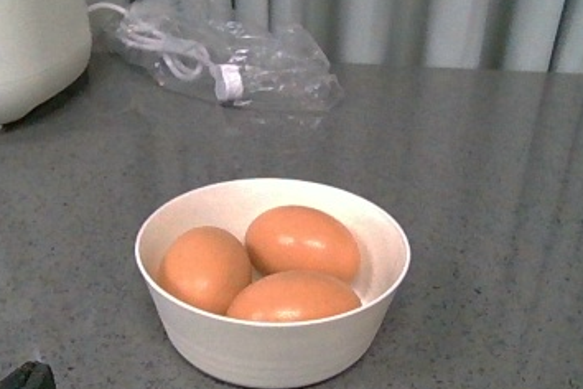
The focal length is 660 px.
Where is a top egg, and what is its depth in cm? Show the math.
Position in the image: (293, 236)
Opposite edges: (245, 236), (358, 247)
Span in the image = sqrt((358 - 245)**2 + (247 - 236)**2) = 114 px
Physical span ~ 5.4 cm
Depth = focal length * physical span / span in the image = 660 * 5.4 / 114 = 31.3 cm
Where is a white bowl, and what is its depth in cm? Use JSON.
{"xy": [239, 351], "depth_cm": 25.3}
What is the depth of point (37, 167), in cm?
45.7
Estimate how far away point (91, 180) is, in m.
0.442
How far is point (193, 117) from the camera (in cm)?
54.5
